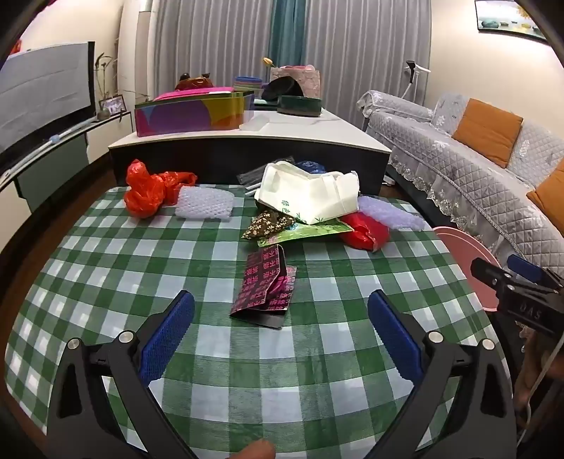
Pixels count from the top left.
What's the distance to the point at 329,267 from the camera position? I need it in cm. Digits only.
25.7
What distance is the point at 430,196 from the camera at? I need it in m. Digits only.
0.807
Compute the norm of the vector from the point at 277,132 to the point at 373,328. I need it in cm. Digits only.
34.7
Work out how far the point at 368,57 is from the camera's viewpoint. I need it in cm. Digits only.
154.1
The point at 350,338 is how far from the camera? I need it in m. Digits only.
0.183
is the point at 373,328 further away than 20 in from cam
No.
